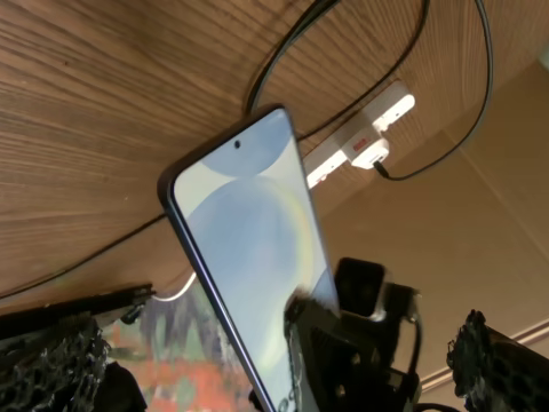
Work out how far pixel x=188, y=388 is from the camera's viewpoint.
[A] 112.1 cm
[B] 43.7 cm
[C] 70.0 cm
A
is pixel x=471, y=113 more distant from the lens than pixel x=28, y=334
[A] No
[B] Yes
B
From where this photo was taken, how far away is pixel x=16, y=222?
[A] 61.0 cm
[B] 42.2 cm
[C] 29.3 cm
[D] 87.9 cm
C
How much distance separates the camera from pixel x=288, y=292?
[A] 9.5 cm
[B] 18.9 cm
B
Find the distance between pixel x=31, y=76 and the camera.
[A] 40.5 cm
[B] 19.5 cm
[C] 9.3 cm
B
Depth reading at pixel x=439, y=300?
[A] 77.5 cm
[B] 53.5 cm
A
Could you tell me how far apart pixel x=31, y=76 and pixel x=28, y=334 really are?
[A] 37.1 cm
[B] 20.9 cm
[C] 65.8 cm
A
